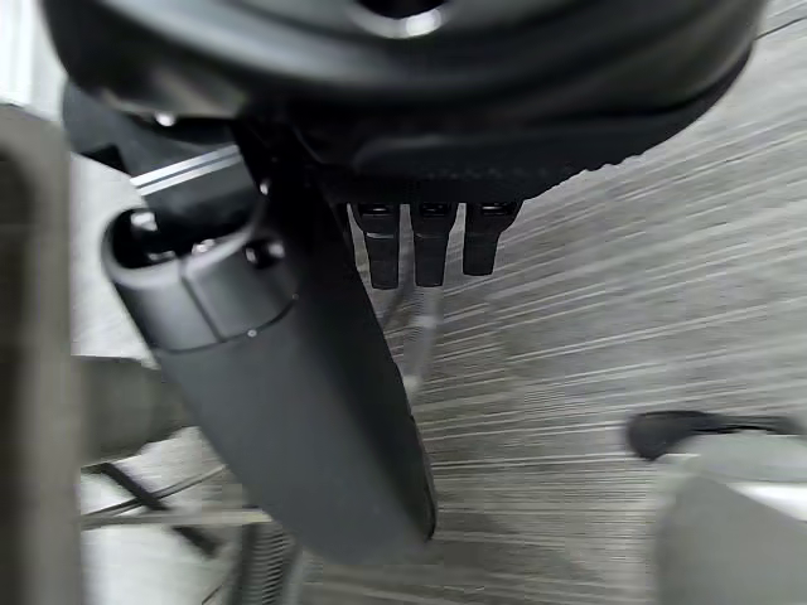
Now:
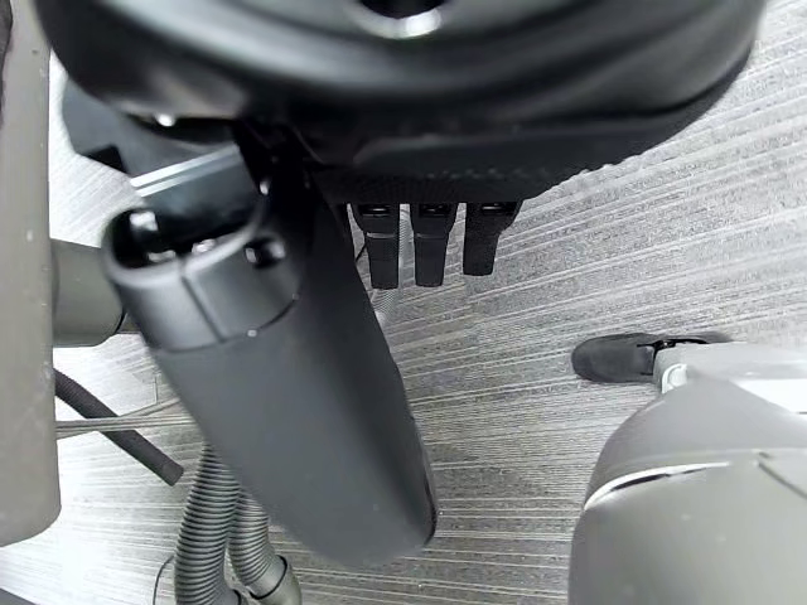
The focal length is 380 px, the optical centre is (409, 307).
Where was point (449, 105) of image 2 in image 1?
on the gripper
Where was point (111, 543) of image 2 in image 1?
[146, 584]
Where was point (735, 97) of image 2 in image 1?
[798, 158]
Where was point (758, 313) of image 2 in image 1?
out of view
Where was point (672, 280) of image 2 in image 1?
[735, 354]
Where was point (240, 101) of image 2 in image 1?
on the gripper
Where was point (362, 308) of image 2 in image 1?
on the gripper
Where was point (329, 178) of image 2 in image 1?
on the gripper
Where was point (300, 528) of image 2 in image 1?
on the gripper
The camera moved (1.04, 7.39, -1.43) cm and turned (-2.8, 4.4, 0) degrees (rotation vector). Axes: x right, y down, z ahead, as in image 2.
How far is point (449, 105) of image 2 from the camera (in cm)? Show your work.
Same point in image 1: it moves with the camera, so can't triangulate
Depth by eye ≈ 4.7 cm
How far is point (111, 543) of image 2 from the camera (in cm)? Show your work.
Same point in image 1: (146, 584)
Lens distortion: small
Corrected for the turn = (146, 584) rotated by (2.8, -4.4, 0) degrees = (111, 571)
Shift in y = 571 - 543 = 28 px
Pixels from centre = 571 - 307 = 264 px
Depth = (focal length × move down - pixels from centre × move ahead) / shift = (380 × 7.39 - 264 × (-1.43)) / 28 = (2808.2 - (-377.52)) / 28 = 3185.72 / 28 = 113.8 cm
